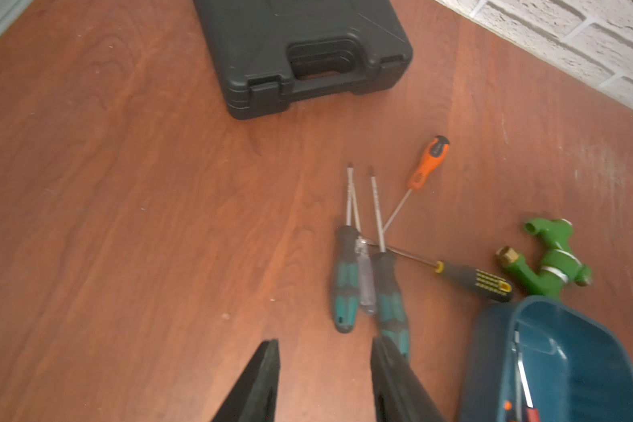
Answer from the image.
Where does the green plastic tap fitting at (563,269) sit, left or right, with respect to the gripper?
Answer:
Going by the photo, right.
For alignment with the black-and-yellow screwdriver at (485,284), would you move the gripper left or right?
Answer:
Confirmed: right.
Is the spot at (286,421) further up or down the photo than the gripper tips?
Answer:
The spot at (286,421) is further down in the photo.
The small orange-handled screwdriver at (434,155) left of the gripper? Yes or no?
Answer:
no
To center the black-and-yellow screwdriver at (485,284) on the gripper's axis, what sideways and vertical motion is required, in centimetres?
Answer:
The sideways and vertical offset from the gripper's axis to the black-and-yellow screwdriver at (485,284) is 18.6 centimetres to the right and 15.0 centimetres down.
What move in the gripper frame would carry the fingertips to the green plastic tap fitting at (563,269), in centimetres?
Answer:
Measured from the fingertips in the tool frame, the green plastic tap fitting at (563,269) lies 30.6 centimetres to the right, 15.6 centimetres down and 20.8 centimetres forward.
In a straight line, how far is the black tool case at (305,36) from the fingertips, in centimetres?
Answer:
approx 30.1 centimetres
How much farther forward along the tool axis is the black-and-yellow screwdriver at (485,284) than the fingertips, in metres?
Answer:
0.178 metres in the pointing direction.
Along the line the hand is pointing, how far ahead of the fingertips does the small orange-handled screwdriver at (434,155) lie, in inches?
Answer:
About 10.9 inches, forward only.
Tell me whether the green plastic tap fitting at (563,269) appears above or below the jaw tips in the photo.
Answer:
The green plastic tap fitting at (563,269) appears above the jaw tips in the photo.
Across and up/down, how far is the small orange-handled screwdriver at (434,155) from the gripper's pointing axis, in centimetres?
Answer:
Shift 14.0 centimetres to the right and 3.4 centimetres down.
